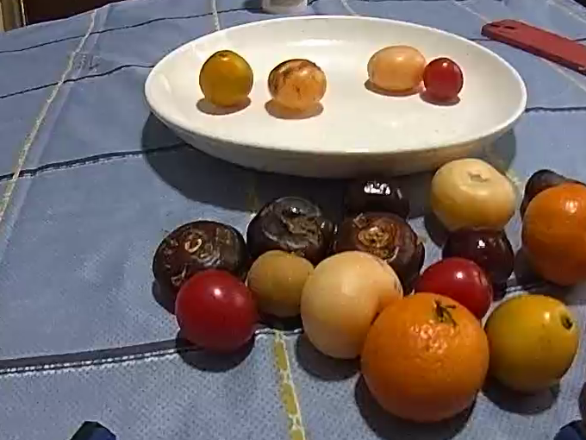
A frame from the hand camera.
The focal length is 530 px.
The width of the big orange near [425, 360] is four centimetres.
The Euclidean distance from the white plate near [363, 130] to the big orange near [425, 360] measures twenty centimetres.
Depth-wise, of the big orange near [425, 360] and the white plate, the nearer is the big orange.
